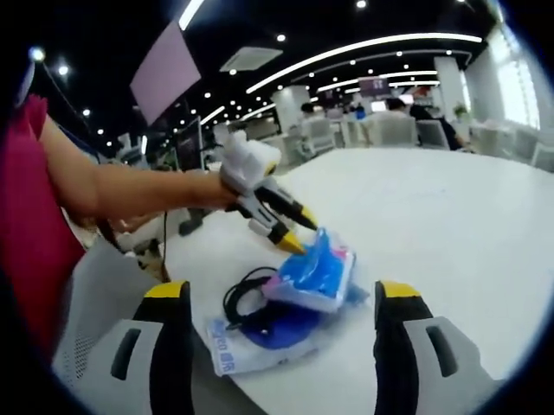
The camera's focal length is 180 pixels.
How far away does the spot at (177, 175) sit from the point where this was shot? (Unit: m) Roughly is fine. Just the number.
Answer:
0.3
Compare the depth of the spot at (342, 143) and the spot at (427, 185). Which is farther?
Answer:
spot at (342, 143)
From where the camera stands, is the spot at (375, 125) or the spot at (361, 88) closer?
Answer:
spot at (375, 125)
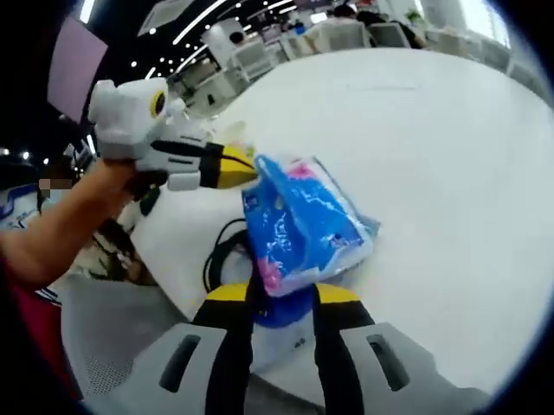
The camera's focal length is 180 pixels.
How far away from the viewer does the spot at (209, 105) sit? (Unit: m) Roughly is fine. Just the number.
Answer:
4.0
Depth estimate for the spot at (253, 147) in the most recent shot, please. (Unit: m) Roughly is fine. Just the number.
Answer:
0.3
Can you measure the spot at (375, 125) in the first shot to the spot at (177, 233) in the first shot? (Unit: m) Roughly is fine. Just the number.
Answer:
2.1
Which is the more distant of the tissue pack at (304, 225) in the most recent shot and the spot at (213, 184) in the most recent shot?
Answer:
spot at (213, 184) in the most recent shot
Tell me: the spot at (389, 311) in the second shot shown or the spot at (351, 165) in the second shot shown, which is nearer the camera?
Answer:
spot at (389, 311) in the second shot shown
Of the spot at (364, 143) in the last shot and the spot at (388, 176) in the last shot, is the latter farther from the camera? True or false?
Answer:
false
